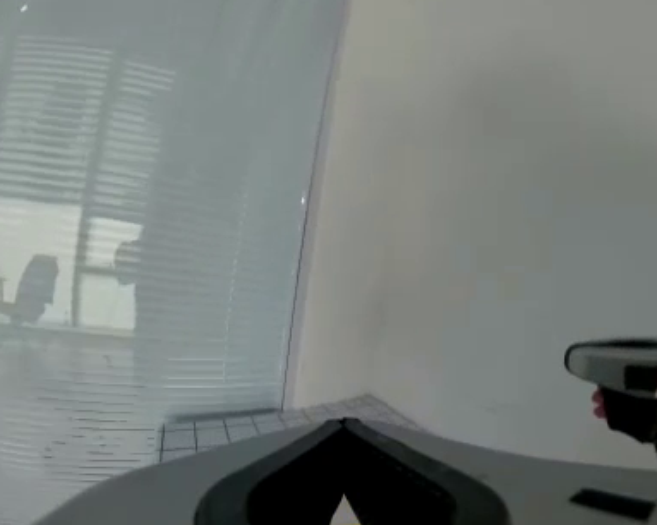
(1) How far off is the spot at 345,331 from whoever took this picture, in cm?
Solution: 70.6cm
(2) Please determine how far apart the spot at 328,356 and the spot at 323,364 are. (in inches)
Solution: 1.1in
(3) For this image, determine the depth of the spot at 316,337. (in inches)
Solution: 25.9in
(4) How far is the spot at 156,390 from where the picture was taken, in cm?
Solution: 47.1cm
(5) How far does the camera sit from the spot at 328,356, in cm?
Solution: 67.5cm
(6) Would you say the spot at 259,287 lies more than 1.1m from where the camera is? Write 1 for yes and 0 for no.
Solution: 0
